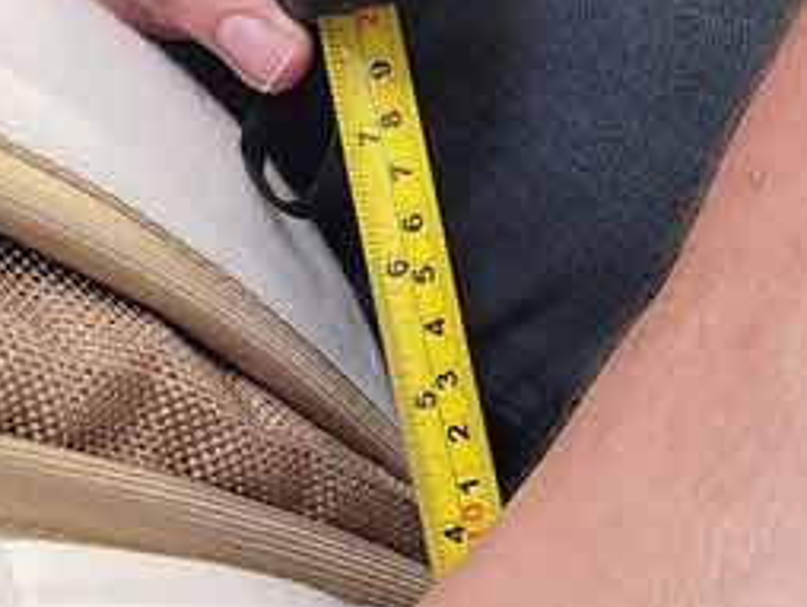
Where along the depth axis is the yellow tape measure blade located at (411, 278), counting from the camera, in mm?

Around 606 mm.

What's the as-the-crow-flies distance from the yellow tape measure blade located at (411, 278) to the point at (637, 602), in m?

Around 0.127 m.

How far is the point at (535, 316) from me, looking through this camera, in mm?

Around 604 mm.

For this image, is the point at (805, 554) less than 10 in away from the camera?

No.

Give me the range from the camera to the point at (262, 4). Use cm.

Around 60.2 cm.

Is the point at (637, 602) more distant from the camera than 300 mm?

Yes.

